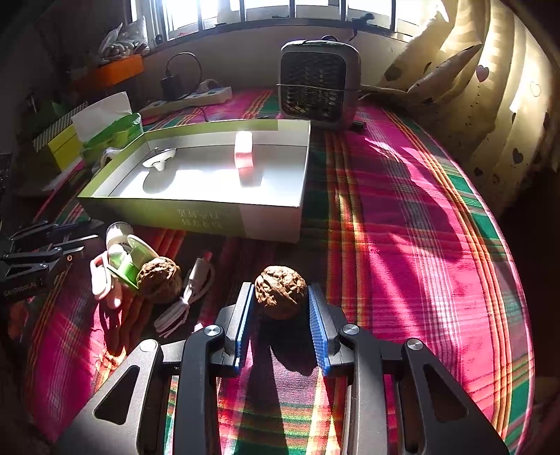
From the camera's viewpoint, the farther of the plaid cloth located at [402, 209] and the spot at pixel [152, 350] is the plaid cloth located at [402, 209].
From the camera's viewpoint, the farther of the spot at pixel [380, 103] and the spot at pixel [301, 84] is the spot at pixel [380, 103].
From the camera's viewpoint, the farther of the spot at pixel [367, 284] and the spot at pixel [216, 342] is the spot at pixel [367, 284].
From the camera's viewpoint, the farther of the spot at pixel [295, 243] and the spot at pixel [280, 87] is the spot at pixel [280, 87].
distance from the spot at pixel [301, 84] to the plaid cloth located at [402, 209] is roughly 20.9 cm
